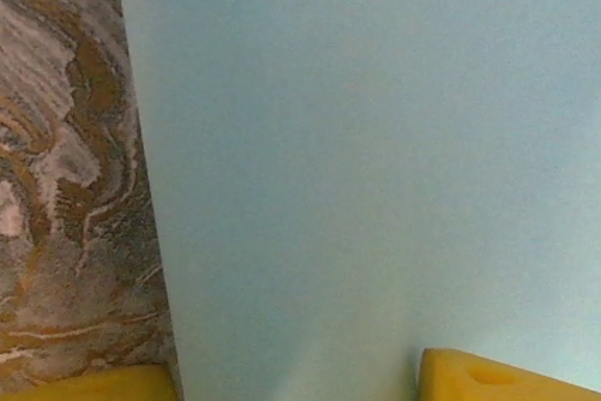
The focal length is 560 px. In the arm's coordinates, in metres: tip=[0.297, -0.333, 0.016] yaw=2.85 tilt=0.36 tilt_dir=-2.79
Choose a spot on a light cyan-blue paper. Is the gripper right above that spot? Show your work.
Light cyan-blue paper: at (383, 27)
Going straight down, the gripper lands at: (282, 381)
Error right in the picture ~ 0.016 m
Error up in the picture ~ 0.057 m
Picture right, in the arm's axes = (cos(yaw), sin(yaw)) = (cos(2.85), sin(2.85)) = (-0.958, 0.287)
Picture up, in the arm's axes = (-sin(yaw), cos(yaw)) = (-0.287, -0.958)
Move = error right * picture right + error up * picture up = 0.016 * (-0.958, 0.287) + 0.057 * (-0.287, -0.958) = (-0.032, -0.050) m
Goal = tip + move = (0.297, -0.333) + (-0.032, -0.050) = (0.265, -0.383) m
Distance to move = sqrt((-0.032)**2 + (-0.050)**2) = 0.059 m
Lined up (within 0.02 m)? 0.059 >= 0.02, so no
